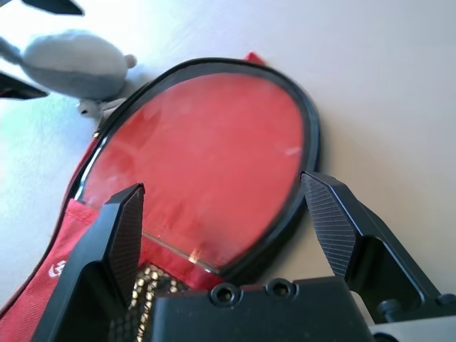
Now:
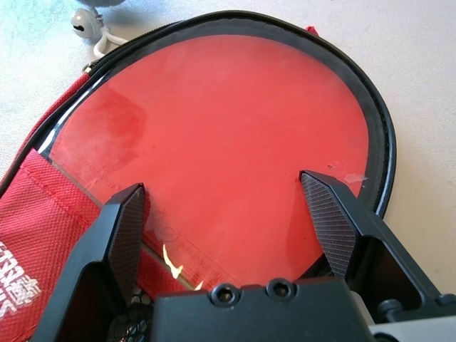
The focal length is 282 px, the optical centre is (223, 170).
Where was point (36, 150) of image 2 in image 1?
[73, 198]
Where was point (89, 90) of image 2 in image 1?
[100, 148]
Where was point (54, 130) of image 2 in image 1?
[82, 181]
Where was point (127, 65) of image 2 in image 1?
[124, 124]
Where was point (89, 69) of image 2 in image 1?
[97, 134]
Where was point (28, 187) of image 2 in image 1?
[73, 223]
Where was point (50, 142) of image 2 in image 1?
[81, 191]
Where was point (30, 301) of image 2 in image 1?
hidden
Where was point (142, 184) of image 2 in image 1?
on the gripper
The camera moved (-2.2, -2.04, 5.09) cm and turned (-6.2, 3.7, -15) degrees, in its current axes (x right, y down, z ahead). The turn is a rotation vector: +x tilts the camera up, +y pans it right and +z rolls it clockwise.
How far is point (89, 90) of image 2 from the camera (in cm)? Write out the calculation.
In image 1: (100, 148)
Lens distortion: small
Corrected for the turn = (100, 148) rotated by (6.2, -3.7, 15) degrees = (90, 81)
Parallax in y = 81 - 90 = -9 px, too small to triangulate
Depth by eye: about 15.9 cm
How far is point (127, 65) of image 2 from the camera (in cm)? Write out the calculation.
In image 1: (124, 124)
Lens distortion: small
Corrected for the turn = (124, 124) rotated by (6.2, -3.7, 15) degrees = (120, 63)
Parallax in x = 120 - 127 = -7 px, too small to triangulate
Depth by eye: about 16.1 cm
